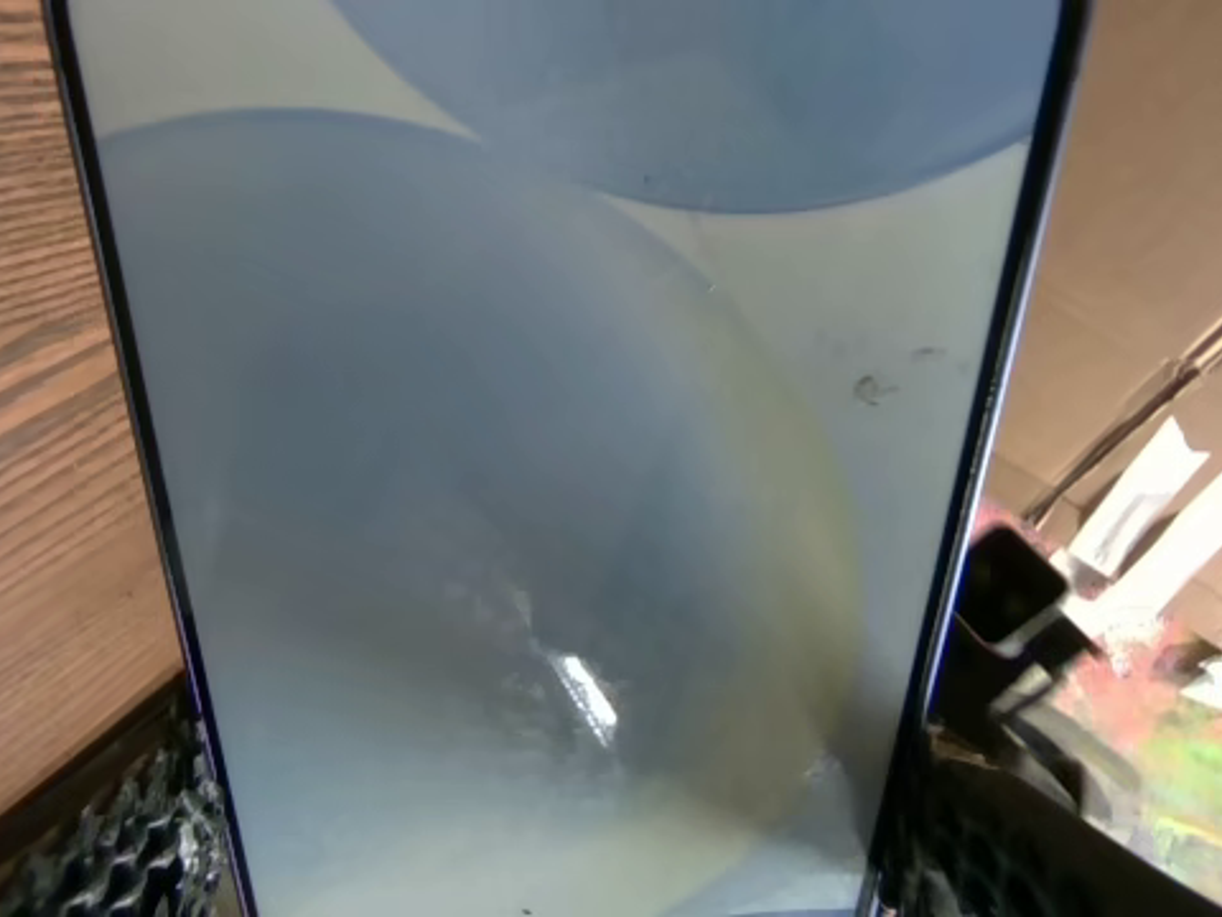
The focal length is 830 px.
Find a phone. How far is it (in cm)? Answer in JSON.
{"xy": [566, 263], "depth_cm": 6.7}
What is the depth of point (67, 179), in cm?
15.5
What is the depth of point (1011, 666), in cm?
33.5
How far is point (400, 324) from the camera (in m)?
0.07
